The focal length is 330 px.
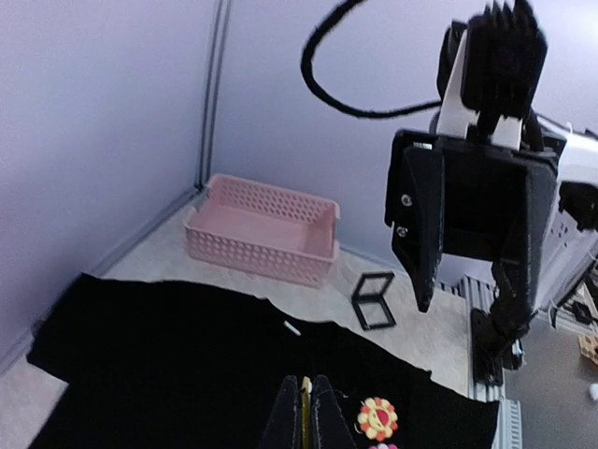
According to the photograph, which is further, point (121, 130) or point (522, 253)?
point (121, 130)

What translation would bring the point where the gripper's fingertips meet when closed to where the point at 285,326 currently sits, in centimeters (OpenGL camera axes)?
(-2.6, -12.1, -44.8)

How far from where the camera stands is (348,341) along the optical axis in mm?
538

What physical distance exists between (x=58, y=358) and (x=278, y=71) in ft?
2.261

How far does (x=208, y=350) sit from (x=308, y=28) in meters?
0.629

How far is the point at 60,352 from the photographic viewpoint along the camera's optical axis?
391 millimetres

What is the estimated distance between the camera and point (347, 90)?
641 mm

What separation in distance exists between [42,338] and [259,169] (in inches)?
24.07

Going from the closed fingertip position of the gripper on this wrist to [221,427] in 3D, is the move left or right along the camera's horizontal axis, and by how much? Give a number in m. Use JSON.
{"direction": "left", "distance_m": 0.107}

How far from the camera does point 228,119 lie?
0.765 metres

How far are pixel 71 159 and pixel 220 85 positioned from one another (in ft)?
1.367

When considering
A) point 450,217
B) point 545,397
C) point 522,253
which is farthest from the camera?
point 545,397

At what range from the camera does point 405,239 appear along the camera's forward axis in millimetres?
154

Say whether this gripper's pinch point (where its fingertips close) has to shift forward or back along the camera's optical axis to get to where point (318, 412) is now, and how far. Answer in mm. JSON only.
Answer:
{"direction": "back", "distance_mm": 23}

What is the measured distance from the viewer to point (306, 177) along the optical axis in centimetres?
77.8

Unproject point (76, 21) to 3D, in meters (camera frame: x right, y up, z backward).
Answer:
(-0.304, 0.276, -0.316)

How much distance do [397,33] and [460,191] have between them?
533 millimetres

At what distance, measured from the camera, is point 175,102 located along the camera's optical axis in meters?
0.626

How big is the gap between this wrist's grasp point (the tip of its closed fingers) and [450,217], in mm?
124

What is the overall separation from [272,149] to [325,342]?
0.459m

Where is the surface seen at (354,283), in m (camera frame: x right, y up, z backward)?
(0.113, -0.121, -0.671)

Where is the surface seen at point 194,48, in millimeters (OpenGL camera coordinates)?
(-221, 372, -603)

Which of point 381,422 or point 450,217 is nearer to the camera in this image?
point 450,217

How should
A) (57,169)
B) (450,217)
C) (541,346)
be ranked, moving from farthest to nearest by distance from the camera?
1. (541,346)
2. (57,169)
3. (450,217)

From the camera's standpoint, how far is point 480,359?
1.794ft

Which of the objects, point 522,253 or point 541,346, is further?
point 541,346

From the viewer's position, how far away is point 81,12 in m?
0.316
